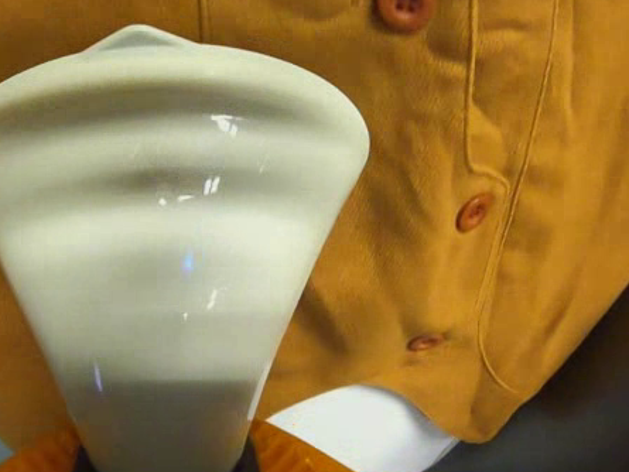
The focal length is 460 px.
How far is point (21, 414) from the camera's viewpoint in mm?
143

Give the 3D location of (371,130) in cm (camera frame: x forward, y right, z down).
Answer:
(12.0, 1.6, -3.1)

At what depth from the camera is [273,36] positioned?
0.316 ft

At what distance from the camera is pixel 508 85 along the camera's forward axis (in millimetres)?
128

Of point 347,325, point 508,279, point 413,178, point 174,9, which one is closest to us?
point 174,9

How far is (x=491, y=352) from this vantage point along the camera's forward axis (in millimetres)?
218

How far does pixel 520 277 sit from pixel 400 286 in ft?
0.23

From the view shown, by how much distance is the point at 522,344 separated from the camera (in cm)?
21.8

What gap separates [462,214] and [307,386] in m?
0.10

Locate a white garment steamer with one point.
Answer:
(157, 253)

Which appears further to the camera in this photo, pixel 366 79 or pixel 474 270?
pixel 474 270

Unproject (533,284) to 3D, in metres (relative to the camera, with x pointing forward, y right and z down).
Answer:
(0.197, 0.104, 0.025)

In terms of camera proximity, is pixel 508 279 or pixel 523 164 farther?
pixel 508 279

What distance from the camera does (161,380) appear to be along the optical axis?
10.2 cm

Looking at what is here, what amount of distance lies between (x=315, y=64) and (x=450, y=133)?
0.158 feet

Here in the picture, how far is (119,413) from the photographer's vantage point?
99 millimetres

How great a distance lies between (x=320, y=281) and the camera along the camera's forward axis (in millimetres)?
149
